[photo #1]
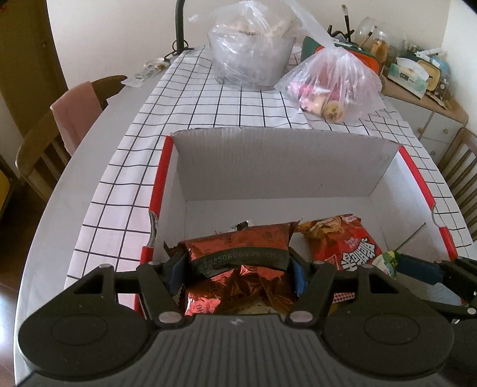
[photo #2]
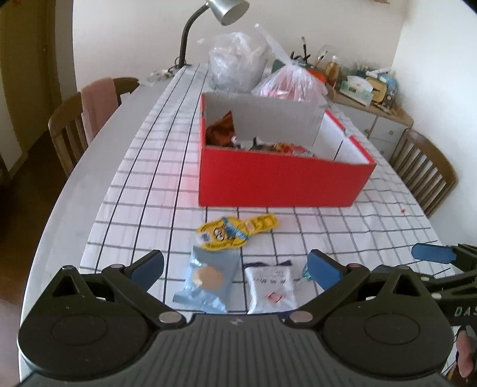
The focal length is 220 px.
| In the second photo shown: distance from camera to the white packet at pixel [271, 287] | 23.7 cm. |
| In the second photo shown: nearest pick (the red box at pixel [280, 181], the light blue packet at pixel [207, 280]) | The light blue packet. |
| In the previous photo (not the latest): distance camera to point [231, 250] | 12.0 cm. |
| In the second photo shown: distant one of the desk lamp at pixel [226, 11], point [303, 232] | The desk lamp at pixel [226, 11]. |
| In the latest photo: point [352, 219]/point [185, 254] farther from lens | Point [352, 219]. |
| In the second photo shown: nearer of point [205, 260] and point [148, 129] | Point [205, 260]. |
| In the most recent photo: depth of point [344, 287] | 7.3 cm. |
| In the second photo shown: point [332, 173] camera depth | 29.8 cm. |
